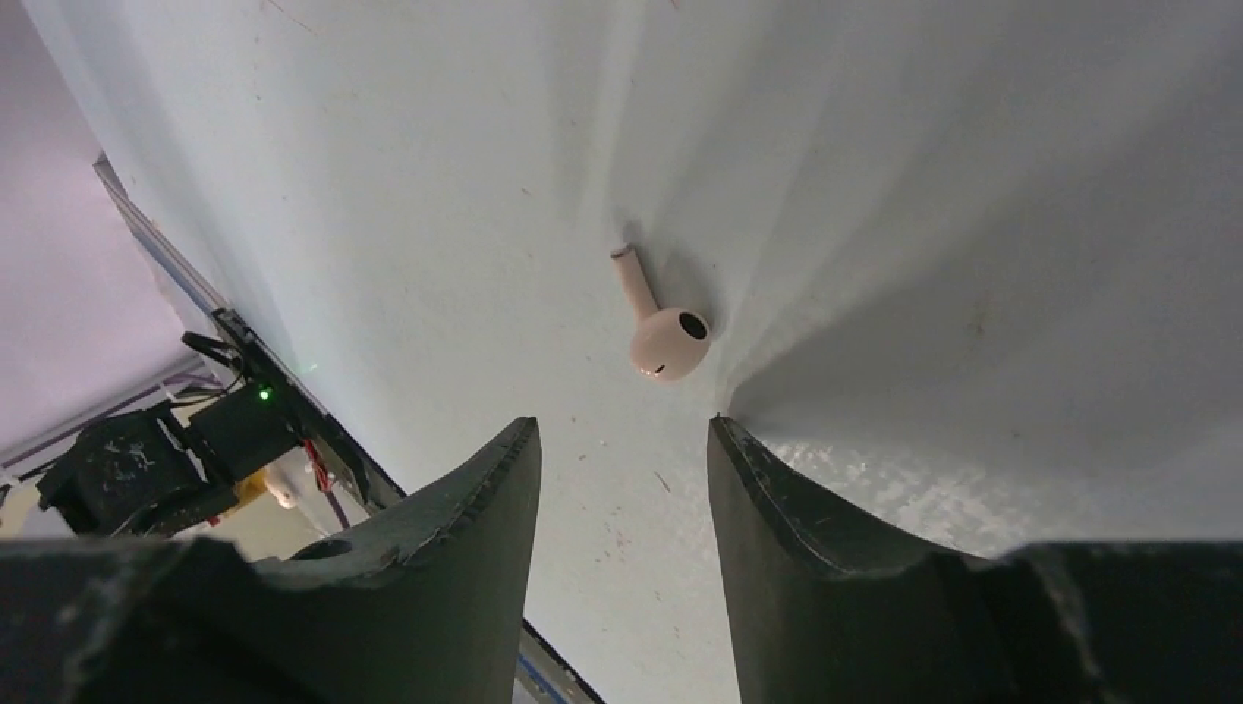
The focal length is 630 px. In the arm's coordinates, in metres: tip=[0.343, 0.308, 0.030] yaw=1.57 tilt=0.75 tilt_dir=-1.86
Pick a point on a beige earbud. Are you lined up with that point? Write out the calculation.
Beige earbud: at (670, 341)
Going straight down, the gripper lands at: (669, 390)
Offset right in the image ≈ 0.007 m
Offset up in the image ≈ 0.026 m
Image right, in the arm's axes = (cos(yaw), sin(yaw)) = (cos(1.57), sin(1.57)) = (0.001, 1.000)
Image up, in the arm's axes = (-sin(yaw), cos(yaw)) = (-1.000, 0.001)
Move = offset right · image right + offset up · image up = 0.007 · (0.001, 1.000) + 0.026 · (-1.000, 0.001) = (-0.026, 0.007) m
New position = tip + move = (0.343, 0.308) + (-0.026, 0.007) = (0.317, 0.315) m
Distance to move = √((-0.026)² + 0.007²) = 0.027 m
Lined up (within 0.02 m)? 0.027 ≥ 0.02, so no
